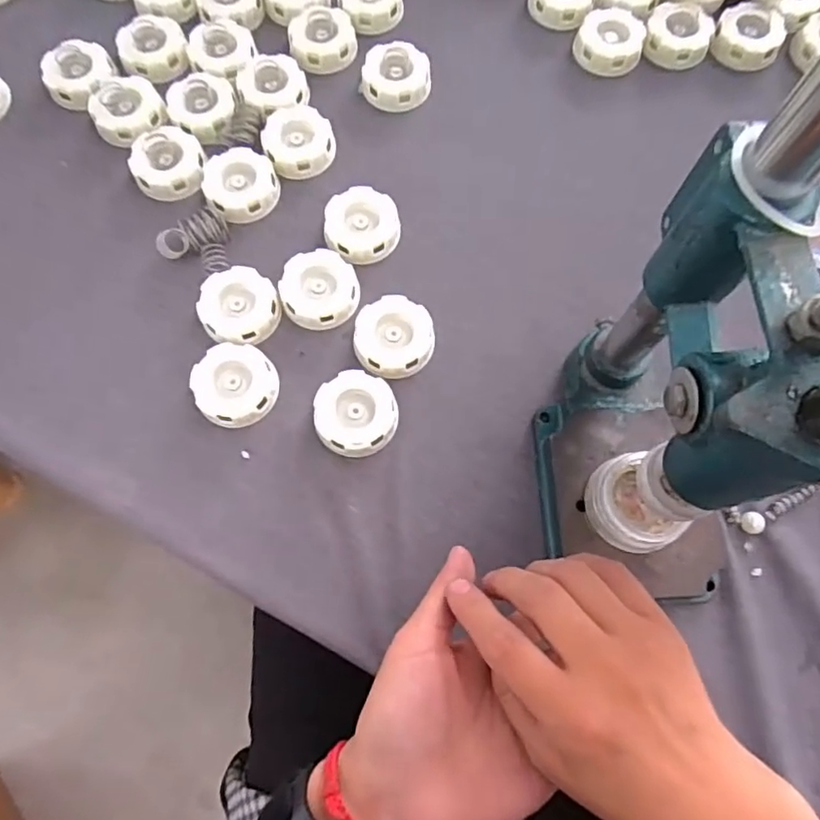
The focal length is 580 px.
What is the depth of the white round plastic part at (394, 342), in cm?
45.7
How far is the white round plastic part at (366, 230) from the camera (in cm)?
48.9
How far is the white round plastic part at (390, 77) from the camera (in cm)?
53.0
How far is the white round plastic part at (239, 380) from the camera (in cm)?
44.5
